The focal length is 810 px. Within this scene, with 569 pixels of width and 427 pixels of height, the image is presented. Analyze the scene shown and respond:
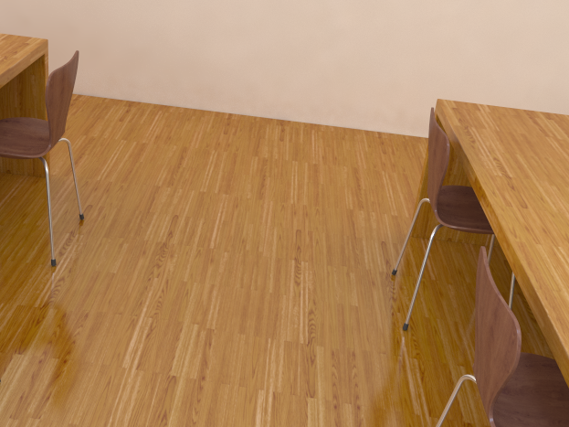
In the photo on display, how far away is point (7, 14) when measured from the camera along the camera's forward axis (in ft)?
15.2

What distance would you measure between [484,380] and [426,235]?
1804mm

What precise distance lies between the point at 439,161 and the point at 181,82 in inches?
98.1

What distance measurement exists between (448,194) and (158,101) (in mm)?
2361

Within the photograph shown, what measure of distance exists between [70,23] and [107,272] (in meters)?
2.23

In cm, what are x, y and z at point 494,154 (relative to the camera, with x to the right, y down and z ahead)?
(71, -20, 275)

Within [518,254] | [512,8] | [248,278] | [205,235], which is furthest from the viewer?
[512,8]

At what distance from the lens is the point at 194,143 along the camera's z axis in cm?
429

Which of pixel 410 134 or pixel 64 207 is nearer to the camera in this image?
pixel 64 207

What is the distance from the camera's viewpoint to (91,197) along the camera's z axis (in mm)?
3509

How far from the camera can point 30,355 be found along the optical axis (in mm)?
2413

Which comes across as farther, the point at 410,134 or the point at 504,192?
the point at 410,134

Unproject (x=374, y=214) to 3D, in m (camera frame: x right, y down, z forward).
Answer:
(0.41, 0.01, 3.71)

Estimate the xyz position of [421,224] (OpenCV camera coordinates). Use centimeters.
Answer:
(59, 5, 350)

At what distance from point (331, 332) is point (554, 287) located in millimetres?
995

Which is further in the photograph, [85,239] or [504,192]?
[85,239]

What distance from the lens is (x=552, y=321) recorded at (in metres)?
1.74

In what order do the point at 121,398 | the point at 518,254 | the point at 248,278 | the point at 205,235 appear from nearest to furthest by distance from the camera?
the point at 518,254, the point at 121,398, the point at 248,278, the point at 205,235

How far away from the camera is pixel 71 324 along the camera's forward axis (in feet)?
8.51

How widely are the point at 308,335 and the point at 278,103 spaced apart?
2363 mm

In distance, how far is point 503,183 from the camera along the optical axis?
8.20 feet

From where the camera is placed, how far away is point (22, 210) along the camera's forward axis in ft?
10.9

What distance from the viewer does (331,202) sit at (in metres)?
3.77
